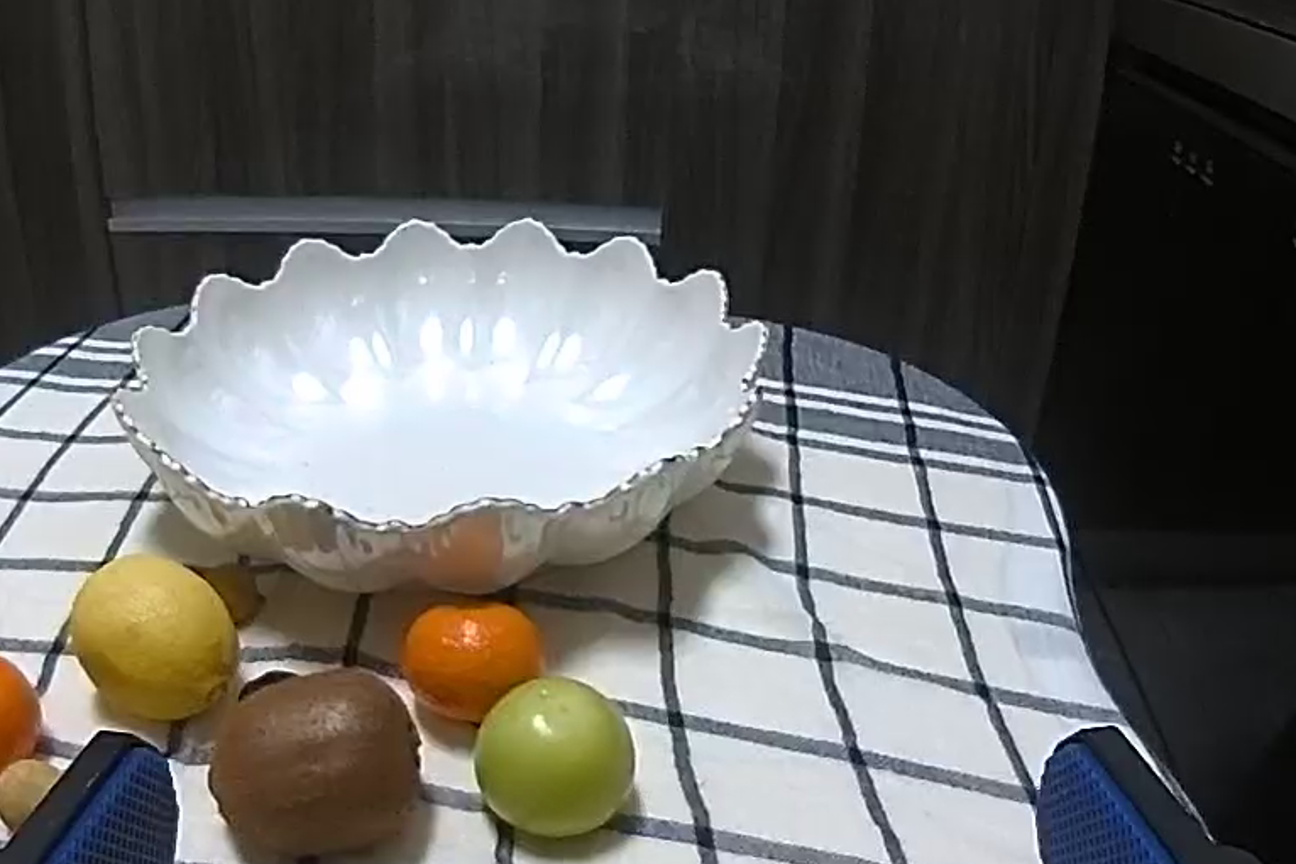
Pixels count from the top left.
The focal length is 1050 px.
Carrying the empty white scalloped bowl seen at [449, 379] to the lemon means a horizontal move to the left in the frame.
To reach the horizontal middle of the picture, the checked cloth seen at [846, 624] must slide left.
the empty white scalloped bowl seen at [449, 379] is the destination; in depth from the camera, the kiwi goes farther
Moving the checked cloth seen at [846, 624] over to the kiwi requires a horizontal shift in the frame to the left.
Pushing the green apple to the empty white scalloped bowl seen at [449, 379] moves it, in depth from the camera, farther
